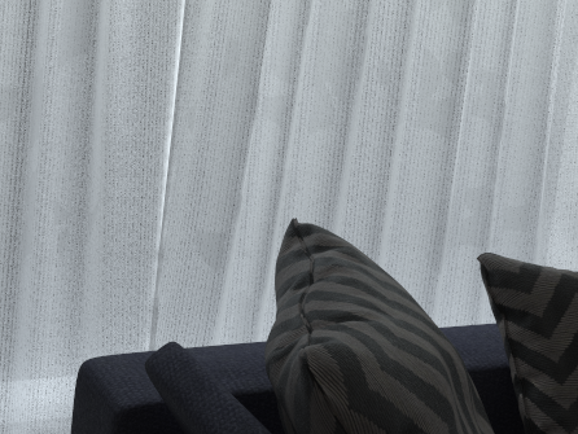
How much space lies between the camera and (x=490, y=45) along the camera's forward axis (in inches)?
102

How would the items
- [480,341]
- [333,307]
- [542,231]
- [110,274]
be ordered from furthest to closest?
[542,231] → [110,274] → [480,341] → [333,307]

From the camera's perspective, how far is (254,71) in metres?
2.25

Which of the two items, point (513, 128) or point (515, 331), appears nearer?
point (515, 331)

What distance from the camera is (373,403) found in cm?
124

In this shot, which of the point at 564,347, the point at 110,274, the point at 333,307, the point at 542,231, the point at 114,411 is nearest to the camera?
the point at 333,307

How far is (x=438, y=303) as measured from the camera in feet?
8.98

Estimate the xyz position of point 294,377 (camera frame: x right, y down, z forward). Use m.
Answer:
(0.00, 0.17, 1.26)

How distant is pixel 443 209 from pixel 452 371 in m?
1.11

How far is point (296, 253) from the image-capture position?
1666 mm

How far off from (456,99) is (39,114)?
92cm

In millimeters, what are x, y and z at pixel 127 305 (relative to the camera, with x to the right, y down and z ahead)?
(-322, 174, 2319)

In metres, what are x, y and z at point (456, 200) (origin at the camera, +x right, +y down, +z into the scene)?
(0.38, -0.04, 2.69)

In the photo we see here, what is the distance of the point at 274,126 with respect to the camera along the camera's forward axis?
93.1 inches

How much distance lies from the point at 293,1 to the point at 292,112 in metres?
0.23

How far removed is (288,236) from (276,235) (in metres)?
0.75

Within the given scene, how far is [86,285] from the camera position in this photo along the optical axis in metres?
2.23

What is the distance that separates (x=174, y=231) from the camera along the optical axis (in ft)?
7.64

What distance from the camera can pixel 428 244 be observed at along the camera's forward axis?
8.58 feet

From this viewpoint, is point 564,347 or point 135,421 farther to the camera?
point 564,347

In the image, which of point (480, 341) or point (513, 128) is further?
point (513, 128)

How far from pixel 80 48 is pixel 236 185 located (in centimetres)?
44

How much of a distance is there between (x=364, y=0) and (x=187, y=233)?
0.60 m
